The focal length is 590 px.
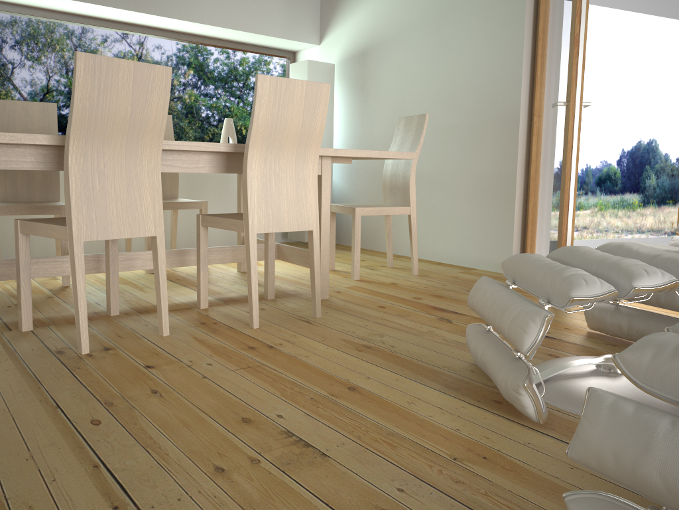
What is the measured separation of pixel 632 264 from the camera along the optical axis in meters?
1.57

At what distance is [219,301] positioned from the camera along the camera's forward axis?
290 centimetres

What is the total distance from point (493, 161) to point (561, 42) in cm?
96

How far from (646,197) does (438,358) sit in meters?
22.7

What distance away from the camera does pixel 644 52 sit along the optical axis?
2100 cm

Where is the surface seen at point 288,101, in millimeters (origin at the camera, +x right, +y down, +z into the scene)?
(-208, -548, 2382)

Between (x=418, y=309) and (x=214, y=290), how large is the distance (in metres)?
1.10

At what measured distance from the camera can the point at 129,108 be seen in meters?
2.08

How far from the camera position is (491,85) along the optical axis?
3890 millimetres

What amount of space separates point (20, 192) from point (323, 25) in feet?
10.0

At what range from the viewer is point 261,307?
9.12ft

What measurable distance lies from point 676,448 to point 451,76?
144 inches

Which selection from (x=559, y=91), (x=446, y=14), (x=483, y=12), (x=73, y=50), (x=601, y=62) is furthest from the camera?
(x=601, y=62)

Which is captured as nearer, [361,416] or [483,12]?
[361,416]

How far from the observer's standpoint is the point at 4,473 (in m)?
1.24

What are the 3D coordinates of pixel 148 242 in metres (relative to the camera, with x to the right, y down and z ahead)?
(-1.17, 0.03, 3.60)

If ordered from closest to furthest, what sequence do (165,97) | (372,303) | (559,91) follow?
(165,97)
(372,303)
(559,91)

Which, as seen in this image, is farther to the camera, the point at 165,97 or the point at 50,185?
the point at 50,185

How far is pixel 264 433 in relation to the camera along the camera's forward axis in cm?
145

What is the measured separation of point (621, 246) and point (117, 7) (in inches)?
151

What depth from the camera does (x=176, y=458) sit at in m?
1.32

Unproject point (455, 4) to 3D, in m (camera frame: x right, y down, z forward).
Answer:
(0.81, -1.62, 4.09)

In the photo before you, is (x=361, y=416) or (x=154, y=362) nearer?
(x=361, y=416)
